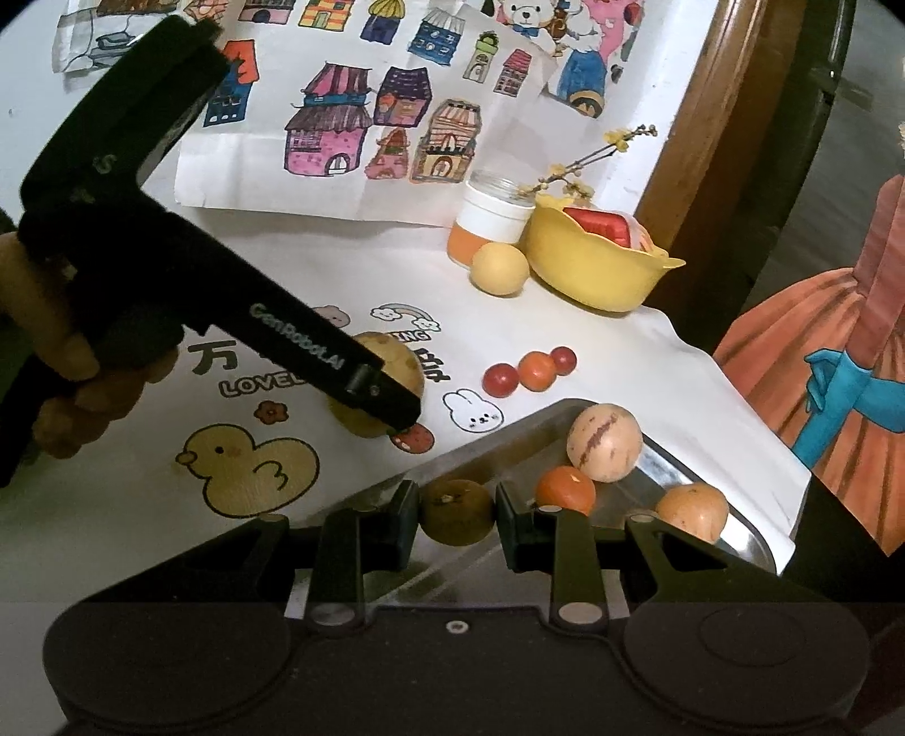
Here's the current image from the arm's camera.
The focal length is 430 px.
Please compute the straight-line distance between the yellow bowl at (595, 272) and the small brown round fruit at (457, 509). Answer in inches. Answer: 15.3 inches
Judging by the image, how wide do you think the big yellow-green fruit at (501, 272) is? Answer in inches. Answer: 2.3 inches
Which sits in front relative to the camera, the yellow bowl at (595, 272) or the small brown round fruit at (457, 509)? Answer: the small brown round fruit
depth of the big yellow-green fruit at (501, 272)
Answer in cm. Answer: 41.6 centimeters
